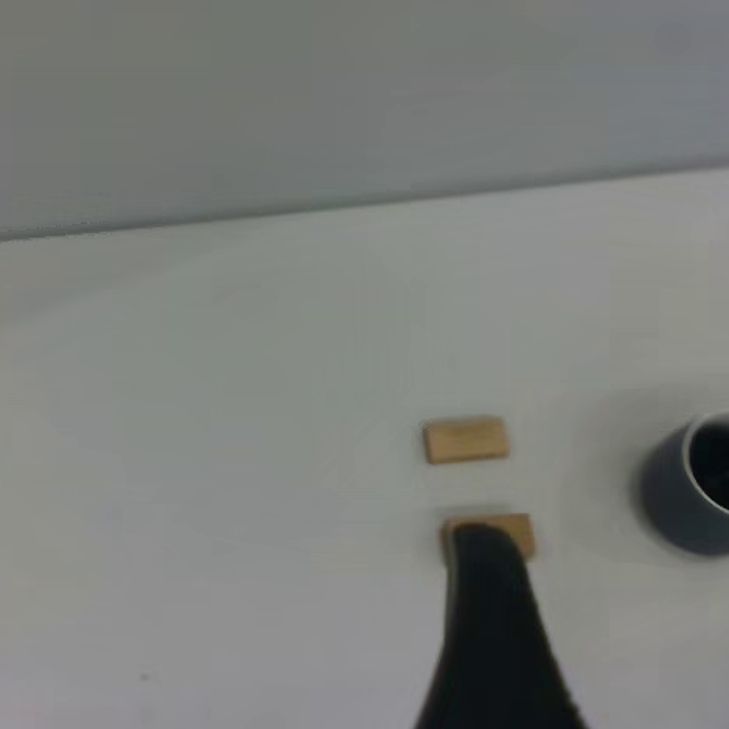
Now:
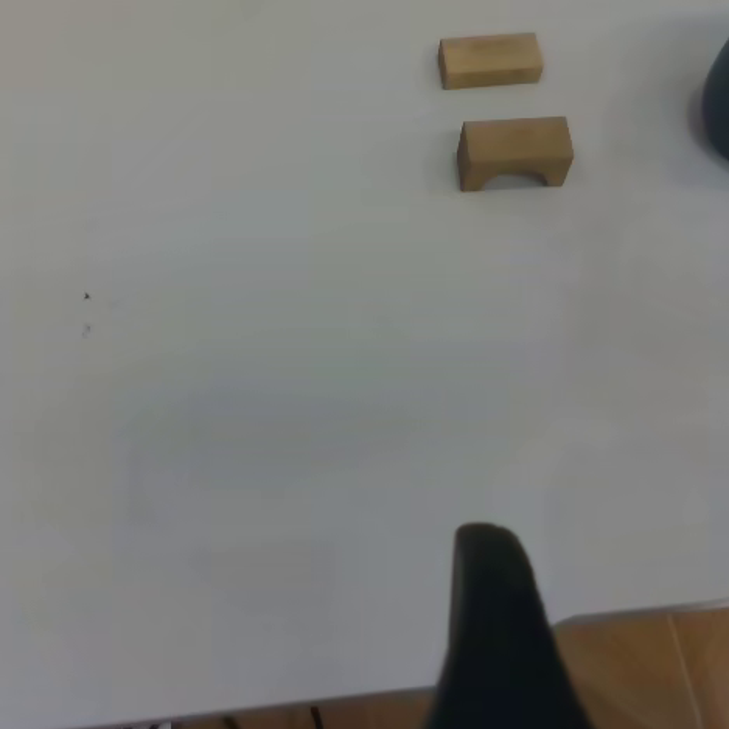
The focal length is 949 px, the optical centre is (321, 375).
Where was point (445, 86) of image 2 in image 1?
[429, 460]
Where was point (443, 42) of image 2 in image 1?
[427, 426]
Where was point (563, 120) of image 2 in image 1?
[527, 517]
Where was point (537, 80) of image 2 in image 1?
[506, 456]
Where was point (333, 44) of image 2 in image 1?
[337, 422]
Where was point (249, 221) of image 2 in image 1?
[273, 600]
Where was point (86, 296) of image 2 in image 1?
[142, 678]
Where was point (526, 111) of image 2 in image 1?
[496, 487]
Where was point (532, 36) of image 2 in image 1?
[501, 421]
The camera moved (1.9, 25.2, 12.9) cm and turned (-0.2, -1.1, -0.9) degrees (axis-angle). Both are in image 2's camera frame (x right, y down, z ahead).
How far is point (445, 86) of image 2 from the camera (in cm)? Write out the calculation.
Same point in image 1: (429, 460)
Lens distortion: small
With the camera's turn undone = (429, 460) rotated by (0.2, 1.1, 0.9) degrees = (446, 459)
Shift in y = 459 - 86 = 373 px
Pixels from centre = 459 - 375 = 84 px
Depth = (focal length * move down - pixels from centre * move ahead) / shift = (949 * 25.2 - 84 * 12.9) / 373 = (23914.8 - 1083.6) / 373 = 22831.2 / 373 = 61.2 cm
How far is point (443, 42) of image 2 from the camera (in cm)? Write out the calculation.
Same point in image 1: (427, 426)
Lens distortion: small
With the camera's turn undone = (427, 426) rotated by (0.2, 1.1, 0.9) degrees = (445, 425)
Shift in y = 425 - 42 = 383 px
Pixels from centre = 425 - 375 = 50 px
Depth = (focal length * move down - pixels from centre * move ahead) / shift = (949 * 25.2 - 50 * 12.9) / 383 = (23914.8 - 645) / 383 = 23269.8 / 383 = 60.8 cm
